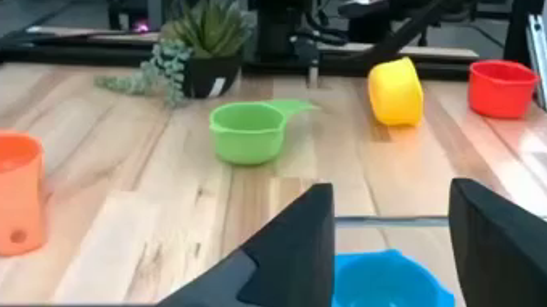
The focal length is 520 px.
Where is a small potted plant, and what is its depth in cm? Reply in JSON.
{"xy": [193, 66], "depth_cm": 60.5}
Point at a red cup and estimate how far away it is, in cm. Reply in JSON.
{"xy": [504, 82], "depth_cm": 64.3}
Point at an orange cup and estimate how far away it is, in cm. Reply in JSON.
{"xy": [0, 166], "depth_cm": 41.9}
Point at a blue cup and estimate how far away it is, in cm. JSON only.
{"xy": [390, 301], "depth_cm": 32.2}
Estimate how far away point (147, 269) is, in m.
0.353
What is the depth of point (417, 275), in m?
0.324
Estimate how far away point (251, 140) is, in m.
0.479
